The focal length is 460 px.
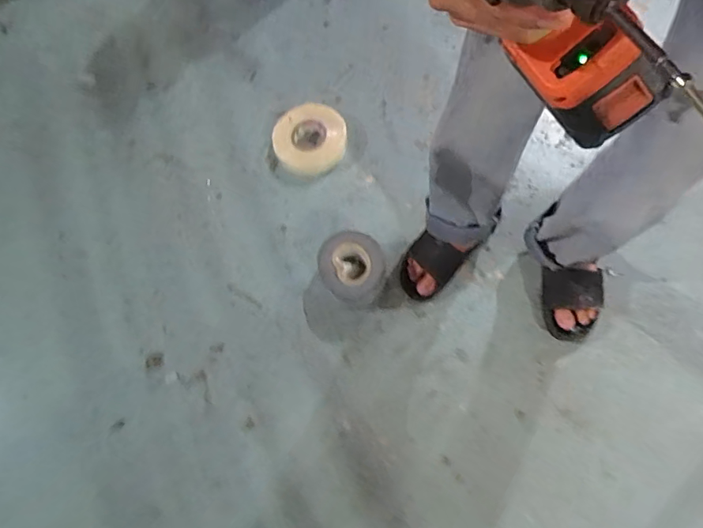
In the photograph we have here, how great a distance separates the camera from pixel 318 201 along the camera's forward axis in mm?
1093

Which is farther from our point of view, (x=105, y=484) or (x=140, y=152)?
(x=140, y=152)

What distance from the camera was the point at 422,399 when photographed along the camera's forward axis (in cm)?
92.9

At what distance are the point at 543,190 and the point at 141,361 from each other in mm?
965

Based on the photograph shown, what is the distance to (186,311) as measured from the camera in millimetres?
1019

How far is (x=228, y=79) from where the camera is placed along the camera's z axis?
125.2cm

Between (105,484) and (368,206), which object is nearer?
(105,484)

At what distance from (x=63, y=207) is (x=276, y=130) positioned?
0.531m

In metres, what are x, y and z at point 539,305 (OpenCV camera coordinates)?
(0.394, 0.087, 0.964)

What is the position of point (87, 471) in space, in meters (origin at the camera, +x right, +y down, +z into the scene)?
(-0.491, 0.385, 0.854)

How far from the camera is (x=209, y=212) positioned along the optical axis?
110.9 cm

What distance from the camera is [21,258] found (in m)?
1.062

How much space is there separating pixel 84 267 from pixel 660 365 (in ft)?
3.999

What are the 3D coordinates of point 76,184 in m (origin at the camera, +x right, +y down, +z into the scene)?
(-0.663, -0.191, 1.106)

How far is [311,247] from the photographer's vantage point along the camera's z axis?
1060 mm

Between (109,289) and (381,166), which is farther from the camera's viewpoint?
(381,166)

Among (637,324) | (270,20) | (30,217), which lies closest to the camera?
(637,324)

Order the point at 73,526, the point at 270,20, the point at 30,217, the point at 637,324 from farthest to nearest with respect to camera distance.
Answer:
the point at 270,20, the point at 30,217, the point at 637,324, the point at 73,526

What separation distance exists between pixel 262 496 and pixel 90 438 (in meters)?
0.350

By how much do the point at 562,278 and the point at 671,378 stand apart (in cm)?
28.1

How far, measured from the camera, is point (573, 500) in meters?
0.845

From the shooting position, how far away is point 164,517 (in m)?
0.850

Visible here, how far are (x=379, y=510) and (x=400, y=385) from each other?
0.232 m
